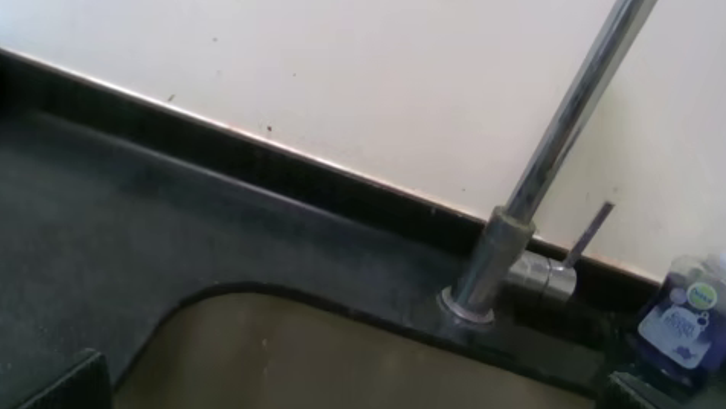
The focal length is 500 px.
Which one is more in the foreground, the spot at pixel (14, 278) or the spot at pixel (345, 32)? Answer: The spot at pixel (14, 278).
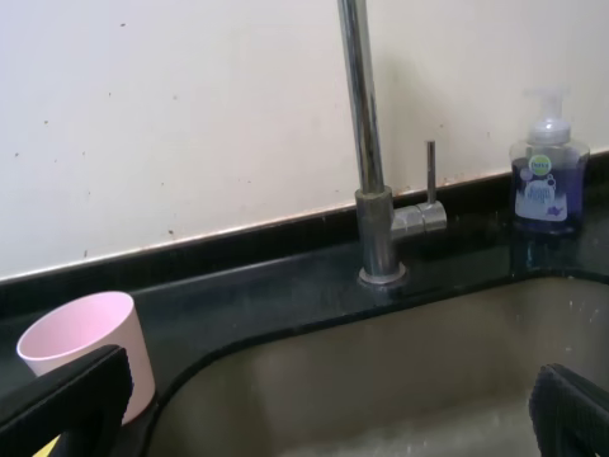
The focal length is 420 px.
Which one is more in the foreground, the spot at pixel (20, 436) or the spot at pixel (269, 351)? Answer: The spot at pixel (20, 436).
